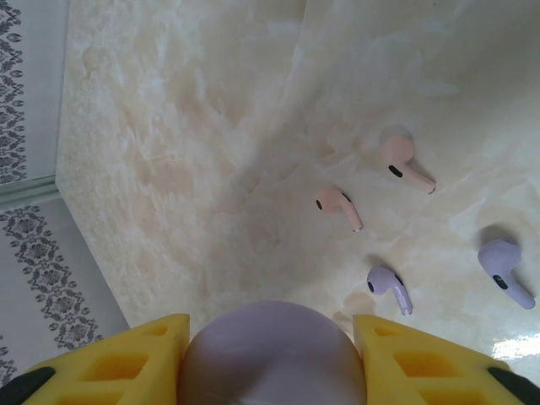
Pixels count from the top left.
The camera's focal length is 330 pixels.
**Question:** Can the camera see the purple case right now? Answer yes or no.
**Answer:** yes

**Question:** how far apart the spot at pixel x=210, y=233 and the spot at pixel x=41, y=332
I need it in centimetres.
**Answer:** 49.7 centimeters

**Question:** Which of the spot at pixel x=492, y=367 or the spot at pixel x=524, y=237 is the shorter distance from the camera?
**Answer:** the spot at pixel x=492, y=367

